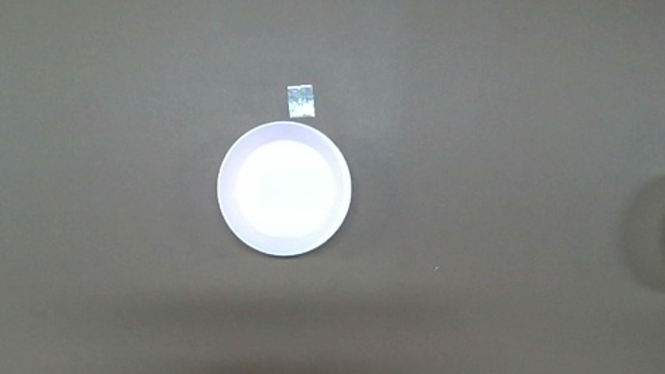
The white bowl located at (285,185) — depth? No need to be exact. about 52 centimeters
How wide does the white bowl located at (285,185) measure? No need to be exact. about 12 centimeters
